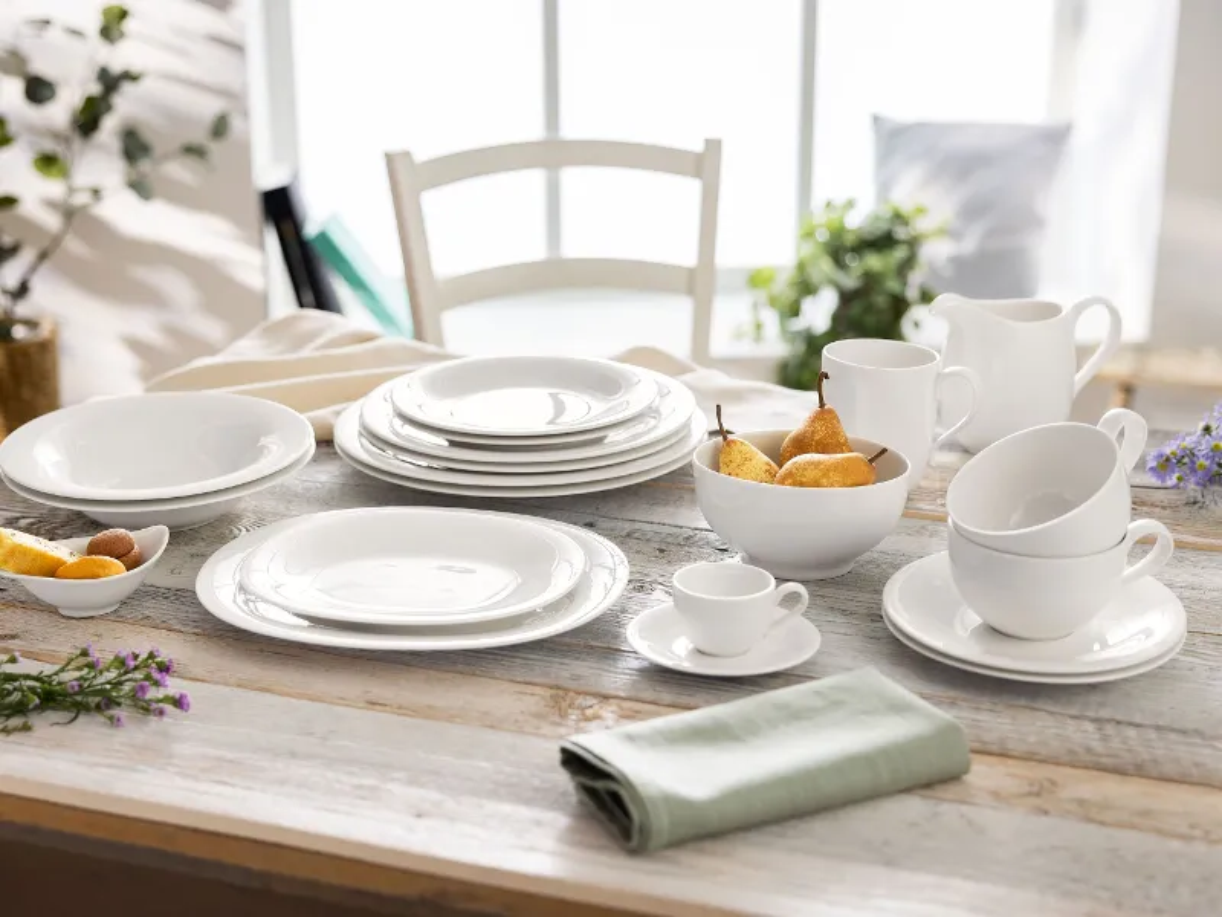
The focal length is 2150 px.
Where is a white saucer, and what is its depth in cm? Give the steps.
Position in the image: (999, 653)
Edges: (886, 613), (1179, 641)
Size in pixels = √((1179 - 886)² + (641 - 613)²) = 294 px
Physical size ≈ 19.2 cm
Depth = focal length × physical size / size in pixels = 2150 × 19.2 / 294 = 140.4 cm
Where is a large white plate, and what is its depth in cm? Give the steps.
Position in the image: (407, 639)
Edges: (205, 605), (614, 602)
Size in pixels = √((614 - 205)² + (605 - 602)²) = 409 px
Physical size ≈ 27.4 cm
Depth = focal length × physical size / size in pixels = 2150 × 27.4 / 409 = 144.0 cm
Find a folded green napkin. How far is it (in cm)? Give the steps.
Position in the image: (762, 760)
Edges: (579, 790), (961, 726)
Size in pixels = √((961 - 579)² + (790 - 726)²) = 387 px
Physical size ≈ 22.4 cm
Depth = focal length × physical size / size in pixels = 2150 × 22.4 / 387 = 124.4 cm
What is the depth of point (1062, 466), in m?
1.44
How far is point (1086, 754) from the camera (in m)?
1.28
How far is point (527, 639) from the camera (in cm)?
139.2
